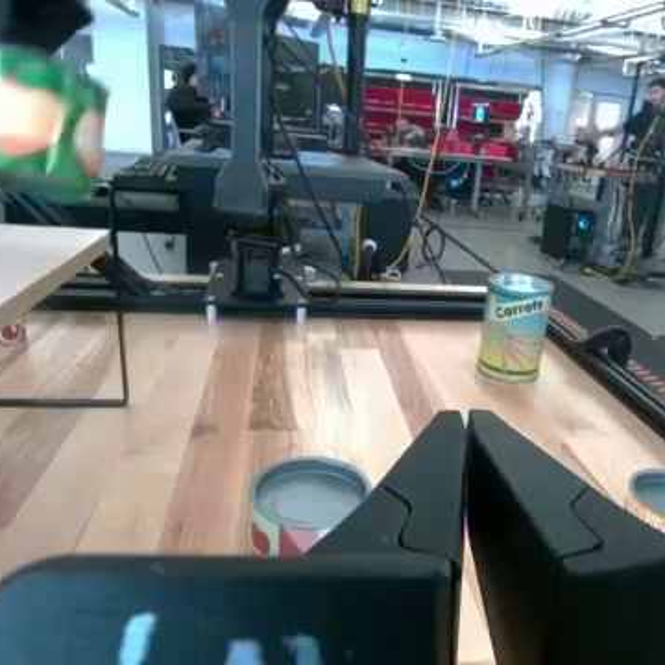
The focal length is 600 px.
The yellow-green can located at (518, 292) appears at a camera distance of 598 mm.
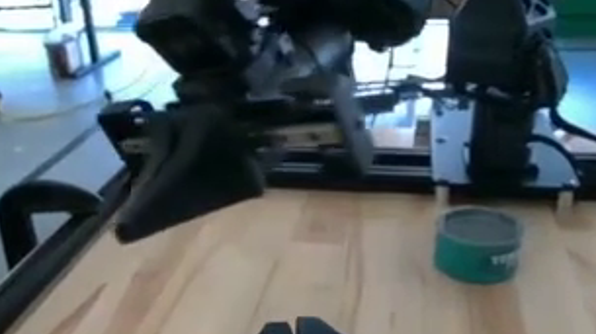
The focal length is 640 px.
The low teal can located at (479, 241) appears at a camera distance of 471 mm.
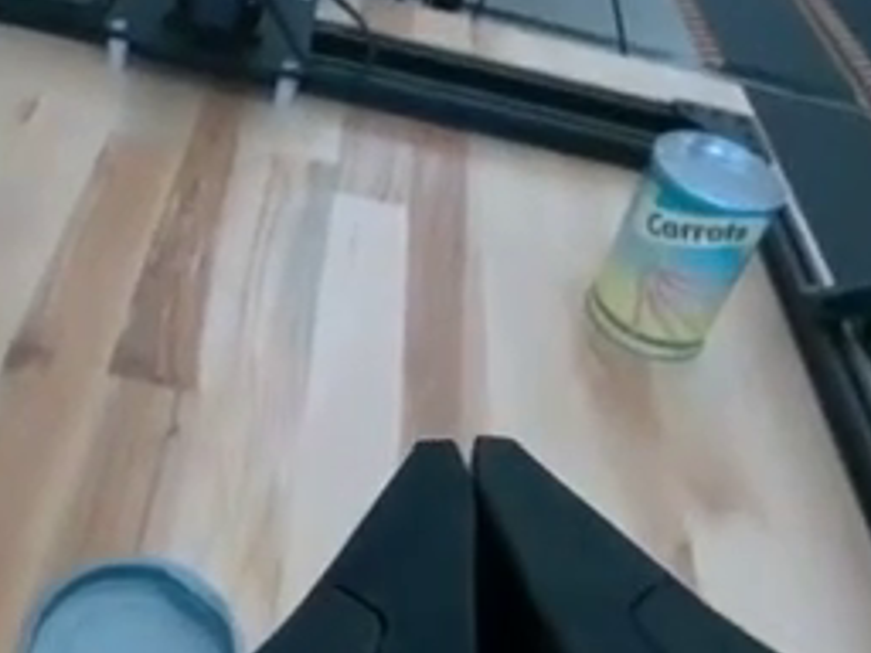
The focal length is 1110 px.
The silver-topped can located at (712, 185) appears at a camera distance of 538 mm.
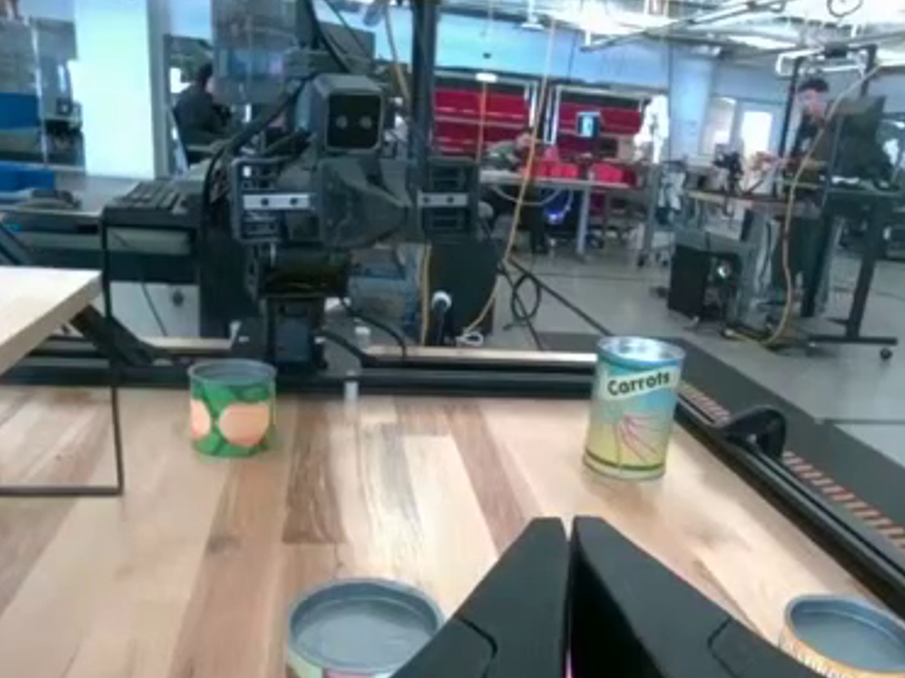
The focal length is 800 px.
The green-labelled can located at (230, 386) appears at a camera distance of 585 mm.
